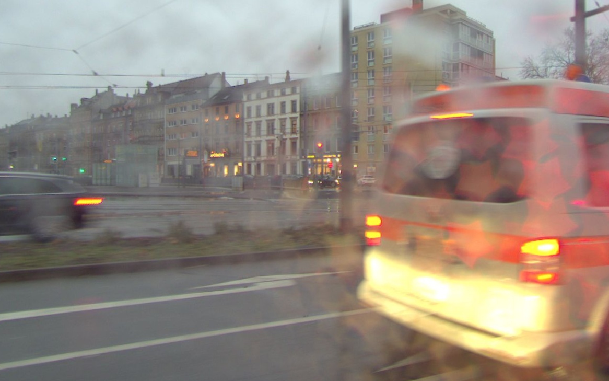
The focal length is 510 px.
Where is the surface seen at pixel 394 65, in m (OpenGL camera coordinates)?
(12.83, 17.24, -74.20)

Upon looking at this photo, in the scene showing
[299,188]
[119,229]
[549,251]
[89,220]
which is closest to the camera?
[549,251]

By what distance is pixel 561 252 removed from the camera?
3.34 meters

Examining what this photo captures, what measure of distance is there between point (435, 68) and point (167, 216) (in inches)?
2631

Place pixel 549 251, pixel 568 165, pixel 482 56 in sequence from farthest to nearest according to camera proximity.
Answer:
1. pixel 482 56
2. pixel 568 165
3. pixel 549 251

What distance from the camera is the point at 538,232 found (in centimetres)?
327

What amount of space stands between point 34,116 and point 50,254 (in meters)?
50.3

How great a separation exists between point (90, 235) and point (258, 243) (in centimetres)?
353

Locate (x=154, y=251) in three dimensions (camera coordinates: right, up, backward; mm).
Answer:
(-2327, -907, -7888)

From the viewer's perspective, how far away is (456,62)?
73.3 meters

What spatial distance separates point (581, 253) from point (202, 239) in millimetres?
7114

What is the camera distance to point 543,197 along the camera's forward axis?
330 centimetres

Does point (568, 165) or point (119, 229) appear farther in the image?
point (119, 229)

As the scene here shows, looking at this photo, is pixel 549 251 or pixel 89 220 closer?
pixel 549 251

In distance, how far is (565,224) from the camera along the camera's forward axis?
10.9 feet

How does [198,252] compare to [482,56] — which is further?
[482,56]

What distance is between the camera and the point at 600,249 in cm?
350

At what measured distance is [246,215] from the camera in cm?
1168

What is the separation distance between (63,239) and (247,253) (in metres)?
4.00

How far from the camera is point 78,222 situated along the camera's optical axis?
11076 mm

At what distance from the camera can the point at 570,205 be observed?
3.35 metres

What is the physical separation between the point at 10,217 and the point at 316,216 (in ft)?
22.7

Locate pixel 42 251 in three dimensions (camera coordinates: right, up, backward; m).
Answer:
(-4.12, -0.92, -7.88)
